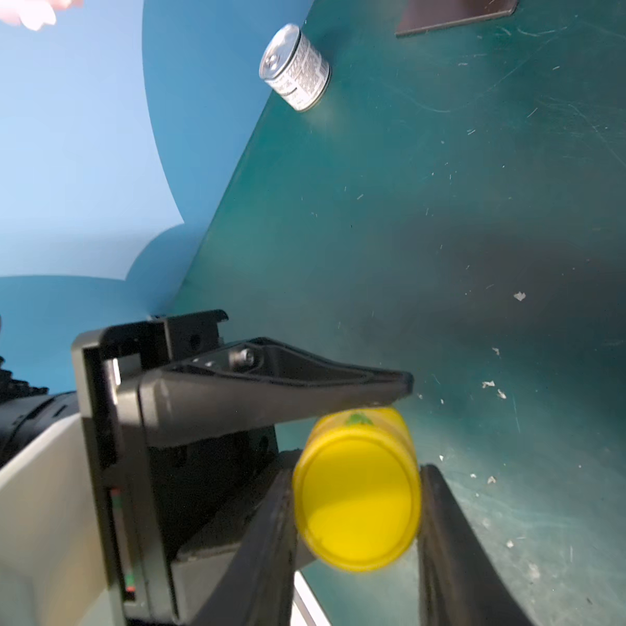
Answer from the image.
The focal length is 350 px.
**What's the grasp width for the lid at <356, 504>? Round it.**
3 cm

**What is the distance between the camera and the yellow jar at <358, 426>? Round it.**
8 cm

